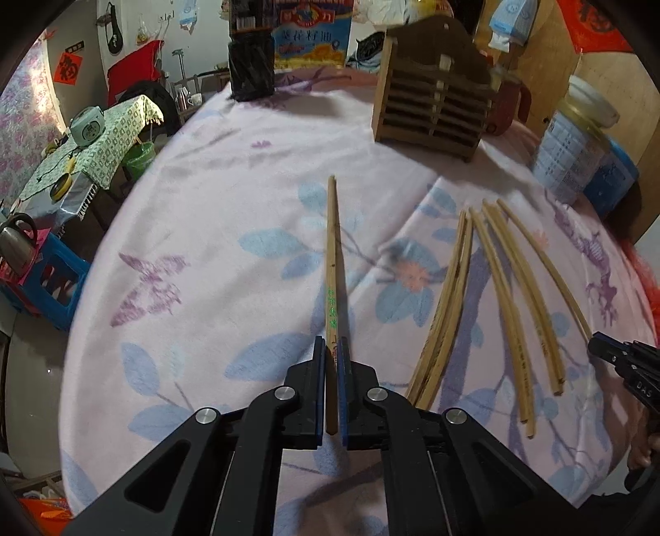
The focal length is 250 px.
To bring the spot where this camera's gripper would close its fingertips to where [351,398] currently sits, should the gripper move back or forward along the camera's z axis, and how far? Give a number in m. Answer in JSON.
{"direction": "back", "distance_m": 0.052}

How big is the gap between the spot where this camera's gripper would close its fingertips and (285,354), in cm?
3.0

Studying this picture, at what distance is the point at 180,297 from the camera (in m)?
0.15

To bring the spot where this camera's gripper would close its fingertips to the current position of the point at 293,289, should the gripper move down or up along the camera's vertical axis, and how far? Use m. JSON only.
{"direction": "up", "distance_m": 0.029}

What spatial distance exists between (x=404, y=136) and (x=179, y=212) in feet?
0.88

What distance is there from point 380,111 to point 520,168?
28.4cm

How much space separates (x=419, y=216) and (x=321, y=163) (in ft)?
0.37

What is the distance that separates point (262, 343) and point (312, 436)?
8.6cm

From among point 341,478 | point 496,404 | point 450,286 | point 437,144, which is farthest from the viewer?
point 437,144

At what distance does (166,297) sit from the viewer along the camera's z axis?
0.492ft

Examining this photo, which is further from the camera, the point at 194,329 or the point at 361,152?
the point at 361,152

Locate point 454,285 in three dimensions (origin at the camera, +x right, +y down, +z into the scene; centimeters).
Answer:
(9.4, 0.4, 17.9)

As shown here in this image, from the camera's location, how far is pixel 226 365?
0.439 ft

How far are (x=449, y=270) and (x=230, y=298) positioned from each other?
163mm

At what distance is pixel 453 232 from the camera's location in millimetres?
209

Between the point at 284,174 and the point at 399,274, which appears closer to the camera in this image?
the point at 399,274

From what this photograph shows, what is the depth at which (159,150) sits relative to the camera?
1.54 metres

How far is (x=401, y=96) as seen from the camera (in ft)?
0.73

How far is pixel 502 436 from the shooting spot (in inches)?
4.67

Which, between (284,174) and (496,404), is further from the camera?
(284,174)

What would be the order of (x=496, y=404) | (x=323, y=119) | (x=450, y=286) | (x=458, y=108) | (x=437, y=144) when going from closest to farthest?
(x=496, y=404) < (x=450, y=286) < (x=458, y=108) < (x=437, y=144) < (x=323, y=119)

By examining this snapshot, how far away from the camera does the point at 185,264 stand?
0.541ft

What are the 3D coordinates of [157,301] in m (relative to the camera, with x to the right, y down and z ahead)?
(-0.122, 0.014, 0.148)

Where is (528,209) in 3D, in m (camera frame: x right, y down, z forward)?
(0.256, -0.092, 0.247)

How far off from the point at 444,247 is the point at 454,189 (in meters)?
0.10

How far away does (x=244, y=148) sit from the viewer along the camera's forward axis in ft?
0.82

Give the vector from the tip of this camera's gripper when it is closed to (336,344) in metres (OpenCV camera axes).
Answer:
(0.003, 0.000, 0.006)
